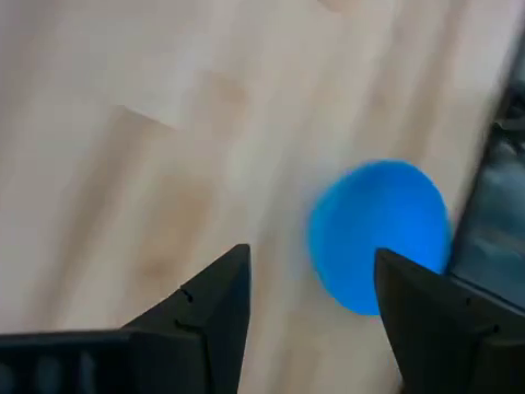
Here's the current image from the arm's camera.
[request] how far forward must the claw go to be level with the plain blue mini bowl near (381, 209)
[reply] roughly 17.2 centimetres
[request] Does the end effector have to travel left to line up with the plain blue mini bowl near (381, 209)?
[reply] nope
